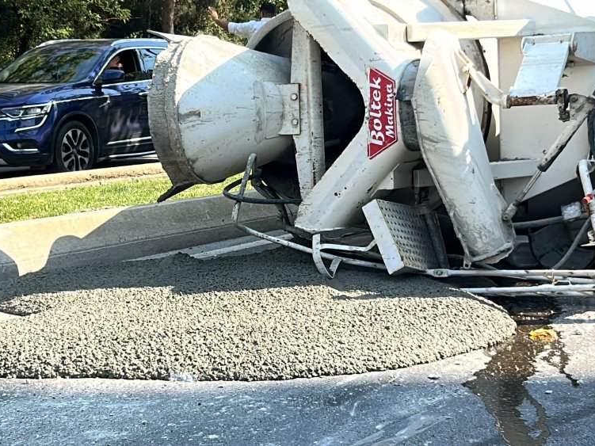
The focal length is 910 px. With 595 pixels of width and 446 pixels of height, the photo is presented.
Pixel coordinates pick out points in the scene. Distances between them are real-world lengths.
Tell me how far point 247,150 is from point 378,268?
3.53 ft

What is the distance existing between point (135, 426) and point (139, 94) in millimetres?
8562

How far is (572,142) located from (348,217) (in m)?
1.32

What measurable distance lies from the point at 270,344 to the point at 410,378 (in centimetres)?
65

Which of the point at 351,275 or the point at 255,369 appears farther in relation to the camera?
the point at 351,275

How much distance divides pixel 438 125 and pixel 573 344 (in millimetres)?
1327

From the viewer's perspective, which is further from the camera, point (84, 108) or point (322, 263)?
point (84, 108)

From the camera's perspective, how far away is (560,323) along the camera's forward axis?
465 cm

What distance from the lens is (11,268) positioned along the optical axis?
19.1ft

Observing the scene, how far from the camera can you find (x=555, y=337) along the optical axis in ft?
14.5

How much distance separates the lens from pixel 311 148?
17.8ft

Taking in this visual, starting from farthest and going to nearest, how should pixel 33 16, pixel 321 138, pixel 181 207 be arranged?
pixel 33 16
pixel 181 207
pixel 321 138

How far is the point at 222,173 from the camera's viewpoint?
5613 millimetres

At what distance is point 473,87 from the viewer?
5.07 m

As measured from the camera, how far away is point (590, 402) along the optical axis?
141 inches

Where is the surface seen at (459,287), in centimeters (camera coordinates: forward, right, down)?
(514, 91, 36)

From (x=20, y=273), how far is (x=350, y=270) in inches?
85.2

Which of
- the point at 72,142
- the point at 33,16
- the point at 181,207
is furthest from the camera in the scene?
the point at 33,16

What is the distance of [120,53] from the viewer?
11618mm

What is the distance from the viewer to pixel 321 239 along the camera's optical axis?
17.8 ft

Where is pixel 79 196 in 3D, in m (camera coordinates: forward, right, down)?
(8.41, -2.01, -0.24)

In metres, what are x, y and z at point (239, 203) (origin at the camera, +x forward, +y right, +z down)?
(5.76, -0.37, -0.12)

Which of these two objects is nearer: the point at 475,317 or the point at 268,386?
the point at 268,386
